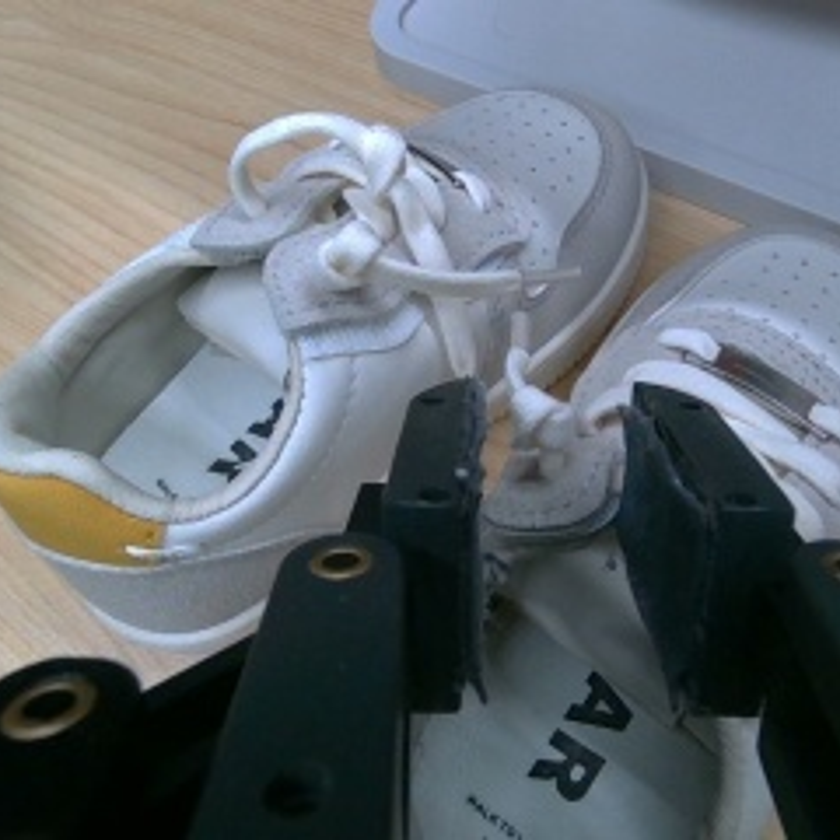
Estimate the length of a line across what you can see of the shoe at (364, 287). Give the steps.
Real size ≈ 14.6 cm
Edge pixels: (39, 556), (584, 106)
Size in the image = sqrt((584 - 39)^2 + (556 - 106)^2) = 707 px
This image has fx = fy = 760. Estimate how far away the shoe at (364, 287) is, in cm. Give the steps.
Distance = focal length * real size / size in the image = 760 * 14.6 / 707 = 15.7 cm
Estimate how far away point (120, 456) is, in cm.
15.9
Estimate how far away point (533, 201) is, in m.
0.161
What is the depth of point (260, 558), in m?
0.127
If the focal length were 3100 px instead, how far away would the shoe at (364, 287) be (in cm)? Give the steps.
Distance = focal length * real size / size in the image = 3100 * 14.6 / 707 = 64.0 cm
